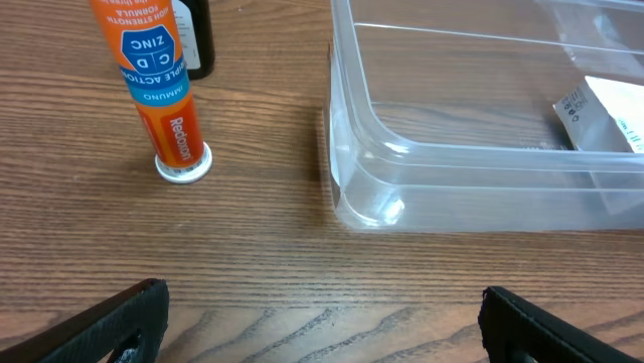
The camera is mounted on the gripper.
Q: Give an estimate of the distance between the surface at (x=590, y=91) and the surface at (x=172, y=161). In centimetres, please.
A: Around 30.7 cm.
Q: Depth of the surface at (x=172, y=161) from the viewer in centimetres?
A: Around 19.1 cm.
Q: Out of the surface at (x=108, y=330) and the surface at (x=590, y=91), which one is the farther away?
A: The surface at (x=590, y=91).
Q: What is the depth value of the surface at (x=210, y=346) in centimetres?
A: Around 16.2 cm.
